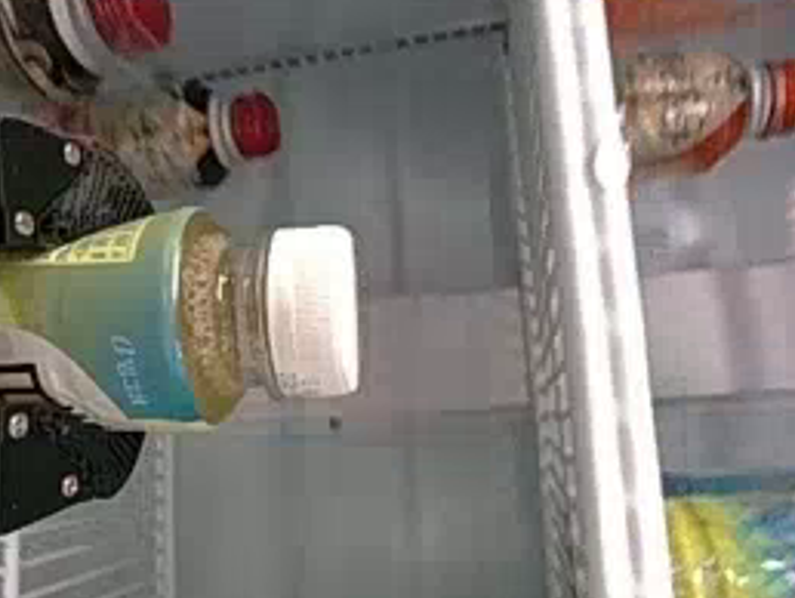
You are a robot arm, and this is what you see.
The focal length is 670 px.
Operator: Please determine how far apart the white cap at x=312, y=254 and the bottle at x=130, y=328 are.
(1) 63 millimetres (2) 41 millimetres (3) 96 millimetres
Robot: 2
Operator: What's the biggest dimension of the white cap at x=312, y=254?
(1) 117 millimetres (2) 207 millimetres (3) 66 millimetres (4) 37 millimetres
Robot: 4
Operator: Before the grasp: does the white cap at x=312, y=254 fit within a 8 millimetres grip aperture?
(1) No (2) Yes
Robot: 1
